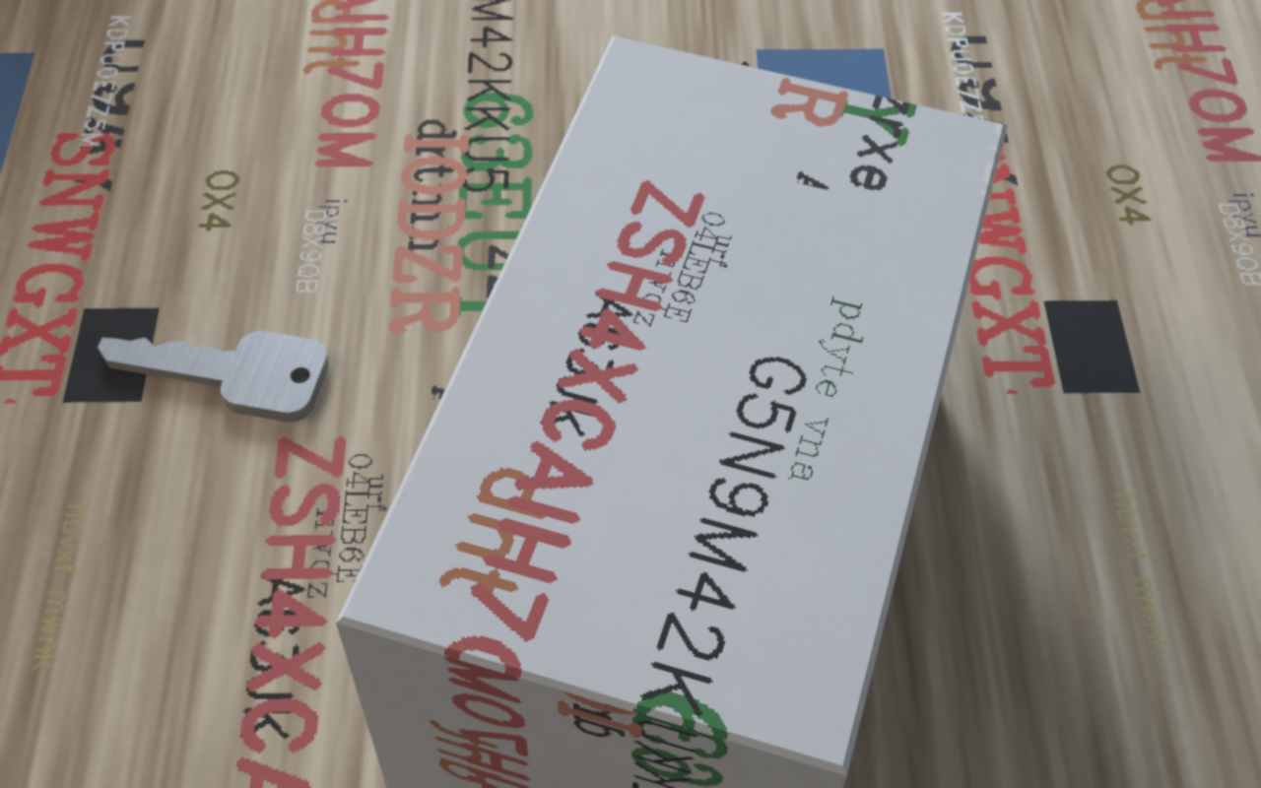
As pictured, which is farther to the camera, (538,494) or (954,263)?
(954,263)

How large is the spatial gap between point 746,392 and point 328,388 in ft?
0.385

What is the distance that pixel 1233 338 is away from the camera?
323mm

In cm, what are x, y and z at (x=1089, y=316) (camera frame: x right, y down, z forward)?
(9.5, -1.6, 32.6)

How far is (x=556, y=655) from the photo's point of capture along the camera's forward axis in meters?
0.200

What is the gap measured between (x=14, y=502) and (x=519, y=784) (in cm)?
12.6

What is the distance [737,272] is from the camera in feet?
0.778

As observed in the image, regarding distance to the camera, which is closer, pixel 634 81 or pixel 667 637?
pixel 667 637

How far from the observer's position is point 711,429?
0.724 feet

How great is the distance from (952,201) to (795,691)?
0.088m

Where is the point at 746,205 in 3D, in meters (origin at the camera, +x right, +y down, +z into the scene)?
(0.018, -0.029, 0.245)

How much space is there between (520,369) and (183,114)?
0.167 metres

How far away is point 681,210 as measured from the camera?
0.801 feet

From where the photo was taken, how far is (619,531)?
0.211 meters

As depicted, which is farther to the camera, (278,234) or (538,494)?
(278,234)

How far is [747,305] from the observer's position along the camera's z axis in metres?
0.233

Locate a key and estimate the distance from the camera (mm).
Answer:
(237,372), 311 mm

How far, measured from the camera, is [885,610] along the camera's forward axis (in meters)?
0.205
